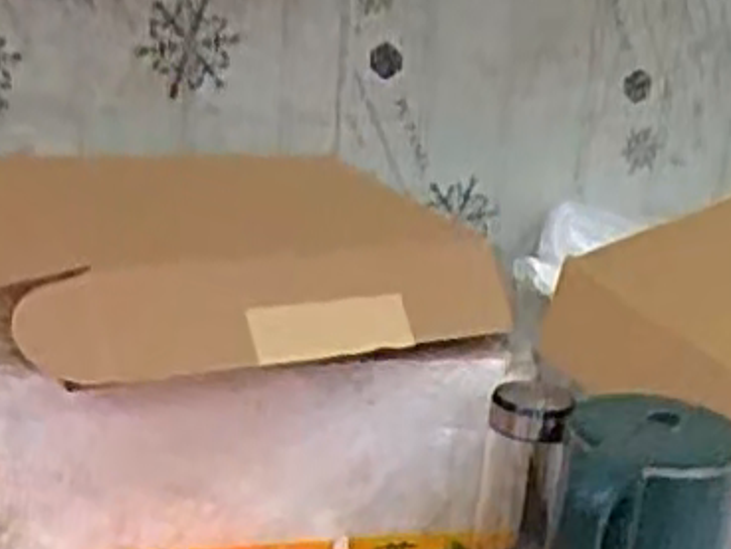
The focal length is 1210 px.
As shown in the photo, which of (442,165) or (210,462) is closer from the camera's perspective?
(210,462)

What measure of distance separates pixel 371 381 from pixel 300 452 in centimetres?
8.7

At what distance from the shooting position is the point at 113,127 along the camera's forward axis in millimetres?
1189

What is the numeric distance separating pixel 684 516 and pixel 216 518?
39.2 cm

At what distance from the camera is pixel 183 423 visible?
97.7cm

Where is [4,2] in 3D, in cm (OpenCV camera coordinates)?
(-30.4, -22.7, 109.9)

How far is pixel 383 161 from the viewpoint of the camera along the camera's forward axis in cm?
128.8

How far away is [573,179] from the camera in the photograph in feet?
4.434

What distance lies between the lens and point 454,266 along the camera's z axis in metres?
1.015

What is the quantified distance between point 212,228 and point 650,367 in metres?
0.396

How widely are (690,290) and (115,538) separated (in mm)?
524

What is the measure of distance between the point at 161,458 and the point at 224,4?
1.521 ft

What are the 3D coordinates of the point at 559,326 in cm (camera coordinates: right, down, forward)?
(18.2, 4.8, 112.5)

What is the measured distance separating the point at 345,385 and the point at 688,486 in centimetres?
31.0

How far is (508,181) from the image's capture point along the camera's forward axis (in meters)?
1.342

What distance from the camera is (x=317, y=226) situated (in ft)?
3.314

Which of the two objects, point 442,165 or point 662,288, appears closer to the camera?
point 662,288

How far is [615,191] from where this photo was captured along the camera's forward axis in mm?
1347

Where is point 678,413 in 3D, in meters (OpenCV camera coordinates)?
(0.231, 0.102, 0.871)

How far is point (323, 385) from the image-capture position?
992 mm
